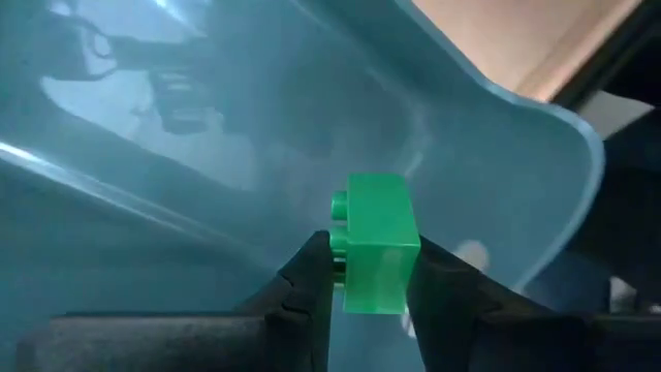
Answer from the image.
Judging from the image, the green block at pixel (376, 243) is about 43 millimetres long.
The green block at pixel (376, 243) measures 23 millimetres across.
